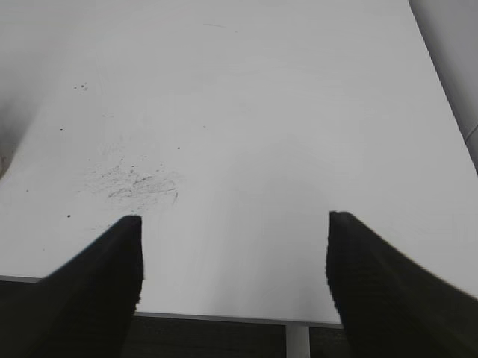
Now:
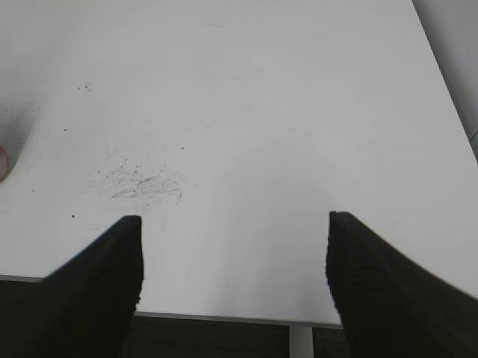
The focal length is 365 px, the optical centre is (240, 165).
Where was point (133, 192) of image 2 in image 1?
[129, 192]
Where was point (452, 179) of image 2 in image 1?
[449, 177]
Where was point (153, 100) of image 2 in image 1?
[149, 99]
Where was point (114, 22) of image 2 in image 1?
[109, 21]
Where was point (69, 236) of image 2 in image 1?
[64, 237]
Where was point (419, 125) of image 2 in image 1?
[416, 124]
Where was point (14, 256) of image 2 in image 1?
[9, 258]
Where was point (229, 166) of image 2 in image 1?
[226, 166]
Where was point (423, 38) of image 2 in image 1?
[419, 37]
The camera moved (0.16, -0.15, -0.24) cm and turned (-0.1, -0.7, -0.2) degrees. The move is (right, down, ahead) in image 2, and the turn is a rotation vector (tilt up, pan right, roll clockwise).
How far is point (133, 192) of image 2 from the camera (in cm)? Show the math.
In image 1: (129, 192)
Lens distortion: small
Without the rotation = (129, 192) rotated by (0.1, 0.7, 0.2) degrees = (134, 191)
Shift in x = 134 - 133 = 1 px, too small to triangulate
Depth ≈ 39.2 cm
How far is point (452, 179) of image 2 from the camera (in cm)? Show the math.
In image 1: (449, 177)
Lens distortion: small
Without the rotation = (449, 177) rotated by (0.1, 0.7, 0.2) degrees = (455, 177)
Shift in x = 455 - 452 = 3 px, too small to triangulate
Depth ≈ 41.3 cm
